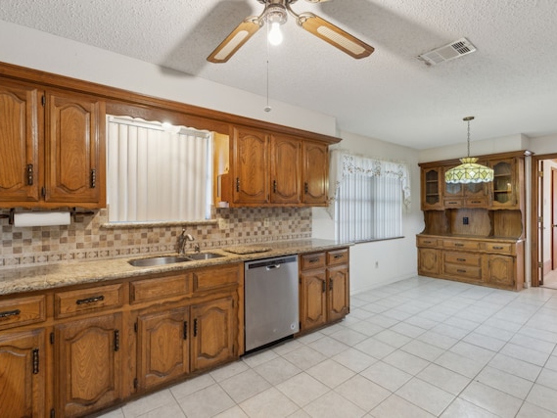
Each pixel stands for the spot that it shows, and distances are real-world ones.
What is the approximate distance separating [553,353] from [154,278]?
3.52 meters

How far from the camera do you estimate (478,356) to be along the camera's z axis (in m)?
2.63

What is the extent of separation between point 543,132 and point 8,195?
6.46 meters

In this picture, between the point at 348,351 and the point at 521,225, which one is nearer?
the point at 348,351

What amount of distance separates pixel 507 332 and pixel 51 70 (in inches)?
185

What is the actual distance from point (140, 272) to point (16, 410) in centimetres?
96

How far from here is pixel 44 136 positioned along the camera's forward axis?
2.02 meters

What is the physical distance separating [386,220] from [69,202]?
459 cm

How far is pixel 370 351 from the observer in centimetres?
275

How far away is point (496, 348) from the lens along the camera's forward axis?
2.79m

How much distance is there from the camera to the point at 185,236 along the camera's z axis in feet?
9.03

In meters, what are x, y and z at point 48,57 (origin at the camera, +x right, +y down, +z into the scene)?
(-1.56, -1.03, 2.07)

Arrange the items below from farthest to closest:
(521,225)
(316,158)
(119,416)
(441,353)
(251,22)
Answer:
(521,225)
(316,158)
(441,353)
(119,416)
(251,22)

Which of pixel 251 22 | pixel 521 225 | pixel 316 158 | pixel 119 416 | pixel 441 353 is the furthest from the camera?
pixel 521 225

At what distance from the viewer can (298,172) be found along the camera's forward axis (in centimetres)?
337

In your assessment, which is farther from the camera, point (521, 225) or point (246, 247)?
point (521, 225)

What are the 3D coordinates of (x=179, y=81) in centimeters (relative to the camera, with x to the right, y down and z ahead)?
(-86, -111, 261)

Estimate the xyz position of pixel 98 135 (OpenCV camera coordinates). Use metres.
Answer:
(-1.31, -0.54, 2.21)

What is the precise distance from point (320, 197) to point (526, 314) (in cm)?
293

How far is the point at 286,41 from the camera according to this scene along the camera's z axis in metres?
2.11

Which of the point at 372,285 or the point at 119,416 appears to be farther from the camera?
the point at 372,285

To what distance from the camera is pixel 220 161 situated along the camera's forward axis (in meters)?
3.02

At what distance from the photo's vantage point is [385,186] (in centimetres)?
521
